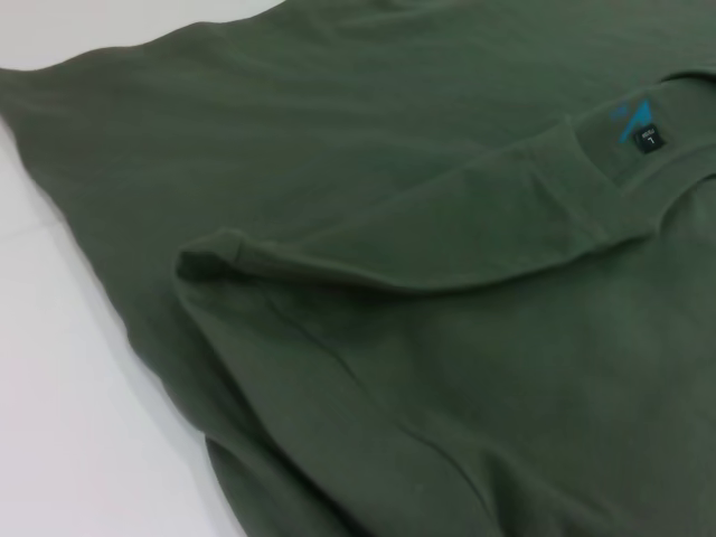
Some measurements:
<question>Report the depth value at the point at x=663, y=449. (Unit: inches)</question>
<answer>9.3 inches</answer>
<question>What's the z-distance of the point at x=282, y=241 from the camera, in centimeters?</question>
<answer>30.7 centimeters</answer>
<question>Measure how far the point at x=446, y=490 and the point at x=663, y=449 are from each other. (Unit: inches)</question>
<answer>3.1 inches</answer>
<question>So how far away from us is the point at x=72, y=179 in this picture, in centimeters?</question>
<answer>33.5 centimeters</answer>
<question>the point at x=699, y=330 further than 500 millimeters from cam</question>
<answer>no</answer>
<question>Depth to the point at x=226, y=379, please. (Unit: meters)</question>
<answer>0.252 meters</answer>
